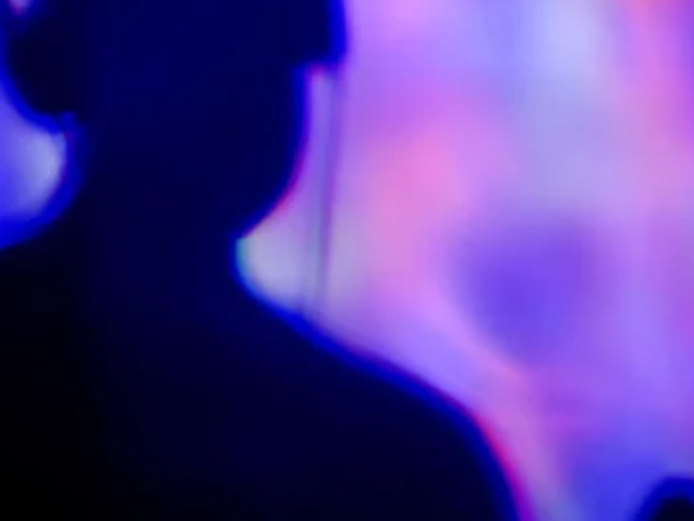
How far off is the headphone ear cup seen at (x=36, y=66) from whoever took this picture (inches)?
46.7
